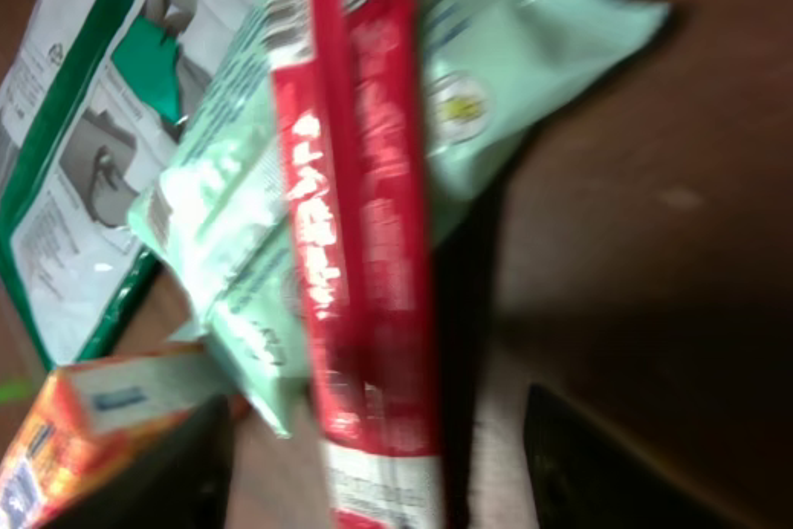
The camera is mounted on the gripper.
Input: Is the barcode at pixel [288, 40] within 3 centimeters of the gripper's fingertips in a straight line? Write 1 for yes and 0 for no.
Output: 0
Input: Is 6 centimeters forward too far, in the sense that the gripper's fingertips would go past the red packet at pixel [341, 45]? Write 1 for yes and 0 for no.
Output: 1
